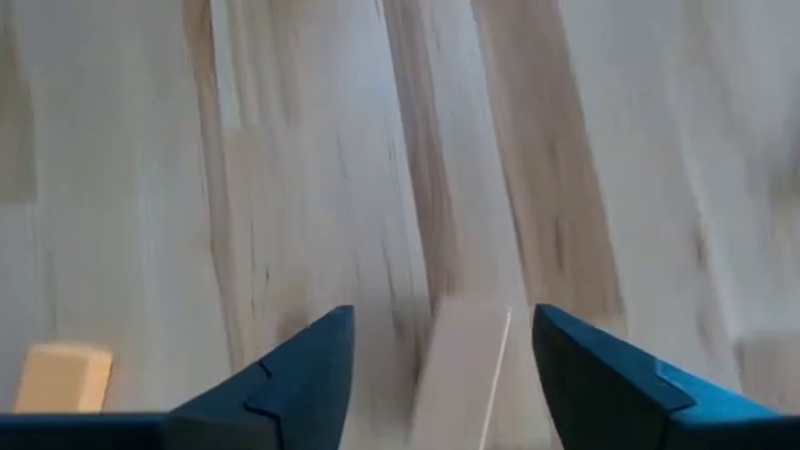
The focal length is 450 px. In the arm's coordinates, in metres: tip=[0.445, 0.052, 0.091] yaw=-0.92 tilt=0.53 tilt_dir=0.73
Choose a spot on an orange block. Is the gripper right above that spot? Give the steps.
Orange block: at (64, 380)
Going straight down, the gripper lands at: (441, 323)
Error right in the picture ≈ -0.161 m
Error up in the picture ≈ -0.025 m
Picture right, in the arm's axes = (cos(yaw), sin(yaw)) = (cos(-0.92), sin(-0.92)) = (0.606, -0.796)
Picture up, in the arm's axes = (-sin(yaw), cos(yaw)) = (0.796, 0.606)
Move = error right * picture right + error up * picture up = -0.161 * (0.606, -0.796) + (-0.025) * (0.796, 0.606) = (-0.117, 0.113) m
Goal = tip + move = (0.445, 0.052) + (-0.117, 0.113) = (0.328, 0.165) m
Distance to move = sqrt((-0.117)^2 + 0.113^2) = 0.163 m
Lined up (within 0.02 m)? 0.163 >= 0.02, so no
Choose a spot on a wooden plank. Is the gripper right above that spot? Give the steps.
Wooden plank: at (469, 337)
Going straight down, the gripper lands at: (441, 323)
Error right in the picture ≈ 0.012 m
Error up in the picture ≈ -0.007 m
Picture right, in the arm's axes = (cos(yaw), sin(yaw)) = (cos(-0.92), sin(-0.92)) = (0.606, -0.796)
Picture up, in the arm's axes = (-sin(yaw), cos(yaw)) = (0.796, 0.606)
Move = error right * picture right + error up * picture up = 0.012 * (0.606, -0.796) + (-0.007) * (0.796, 0.606) = (0.002, -0.014) m
Goal = tip + move = (0.445, 0.052) + (0.002, -0.014) = (0.447, 0.038) m
Distance to move = sqrt(0.002^2 + (-0.014)^2) = 0.014 m
Lined up (within 0.02 m)? 0.014 < 0.02, so yes
